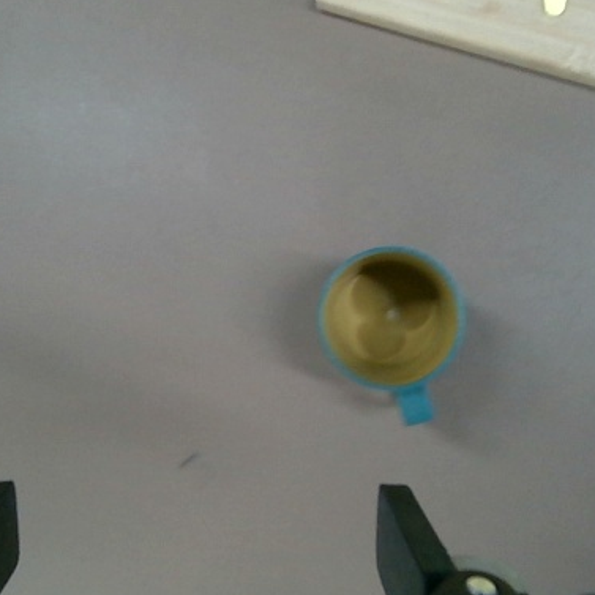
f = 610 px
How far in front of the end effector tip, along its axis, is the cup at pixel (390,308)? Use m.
0.283 meters.
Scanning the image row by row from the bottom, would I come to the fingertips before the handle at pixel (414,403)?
Yes.
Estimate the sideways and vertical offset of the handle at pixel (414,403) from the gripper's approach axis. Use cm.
11.5 centimeters to the right, 2.2 centimeters down.
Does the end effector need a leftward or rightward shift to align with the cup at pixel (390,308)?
Right.
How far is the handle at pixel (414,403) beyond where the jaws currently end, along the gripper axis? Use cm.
19.3 centimeters.
